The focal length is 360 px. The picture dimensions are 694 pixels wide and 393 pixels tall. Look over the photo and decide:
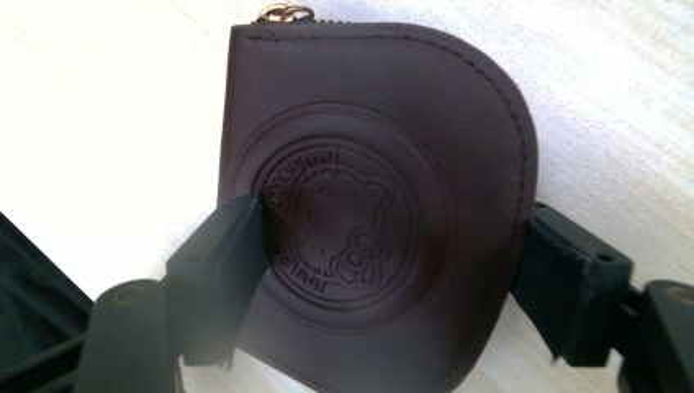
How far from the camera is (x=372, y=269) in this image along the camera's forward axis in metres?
0.10

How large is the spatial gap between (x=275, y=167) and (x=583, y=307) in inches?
2.97

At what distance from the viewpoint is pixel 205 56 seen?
0.13 metres

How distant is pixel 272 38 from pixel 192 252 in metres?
0.06

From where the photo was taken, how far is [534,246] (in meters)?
0.08

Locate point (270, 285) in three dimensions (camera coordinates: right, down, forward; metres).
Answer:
(-0.022, 0.027, 0.105)

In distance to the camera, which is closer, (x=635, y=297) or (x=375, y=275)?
(x=635, y=297)

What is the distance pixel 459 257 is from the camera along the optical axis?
0.293 feet

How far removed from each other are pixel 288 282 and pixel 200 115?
0.07 metres

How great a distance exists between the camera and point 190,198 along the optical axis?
5.56 inches

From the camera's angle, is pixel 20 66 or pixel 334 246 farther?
pixel 20 66

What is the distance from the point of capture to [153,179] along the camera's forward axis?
144 millimetres

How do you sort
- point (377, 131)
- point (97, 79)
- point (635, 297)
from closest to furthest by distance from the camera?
point (635, 297) → point (377, 131) → point (97, 79)

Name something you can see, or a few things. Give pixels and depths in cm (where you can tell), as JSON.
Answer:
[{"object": "pouch", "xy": [372, 203], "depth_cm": 9.1}, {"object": "small gold zip ring", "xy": [283, 10]}]

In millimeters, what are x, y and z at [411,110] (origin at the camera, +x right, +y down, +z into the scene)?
(15, -20, 84)

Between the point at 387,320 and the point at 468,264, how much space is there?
27 mm

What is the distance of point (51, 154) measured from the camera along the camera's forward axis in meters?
0.16

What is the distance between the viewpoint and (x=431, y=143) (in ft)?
0.28
